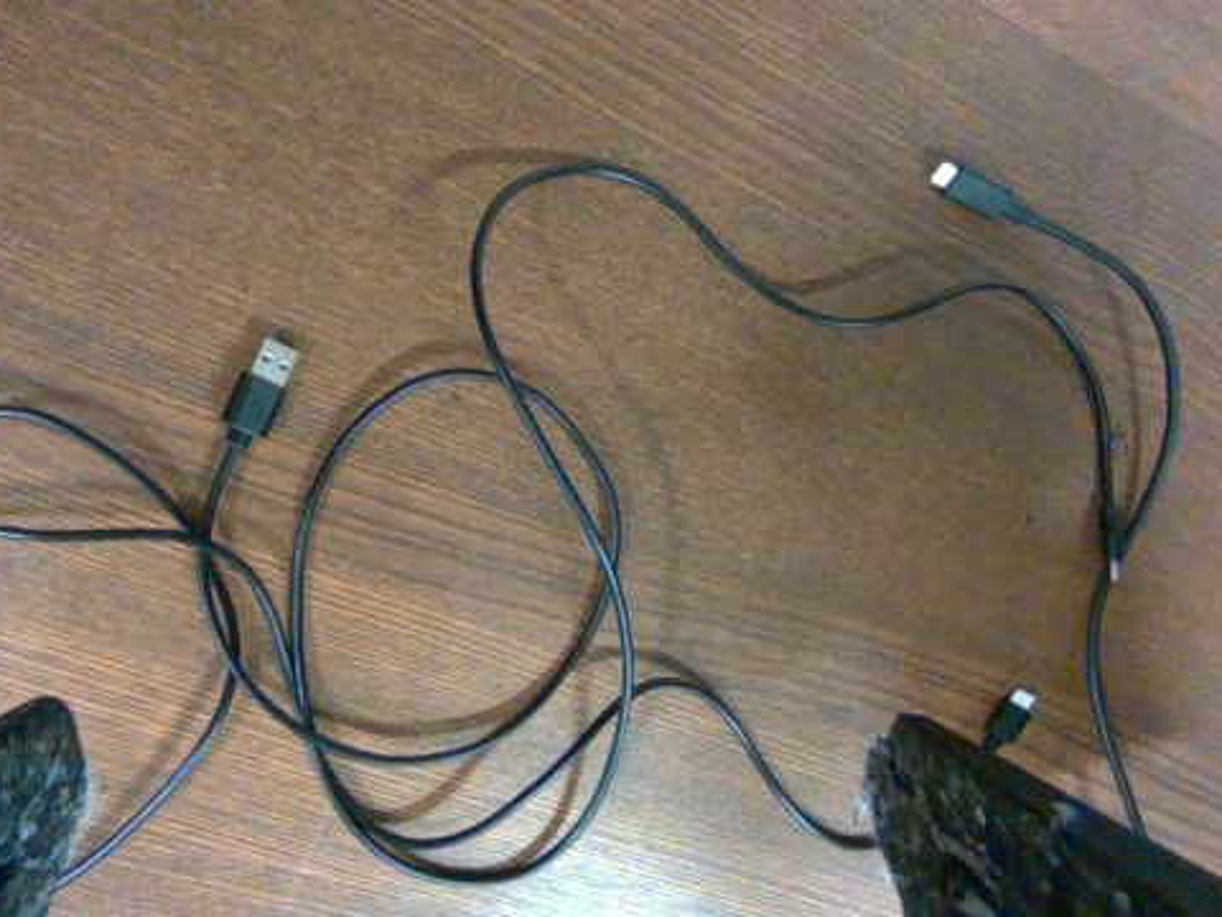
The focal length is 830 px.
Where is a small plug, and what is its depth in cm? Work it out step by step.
Position in the image: (260, 383)
Opposite edges: (239, 439), (280, 343)
Apparent size = √((280 - 239)² + (439 - 343)²) = 104 px
Actual size ≈ 3.3 cm
Depth = focal length × actual size / apparent size = 830 × 3.3 / 104 = 26.3 cm
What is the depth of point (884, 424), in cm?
31.0
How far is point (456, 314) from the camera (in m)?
0.276
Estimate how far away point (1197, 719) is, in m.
0.345
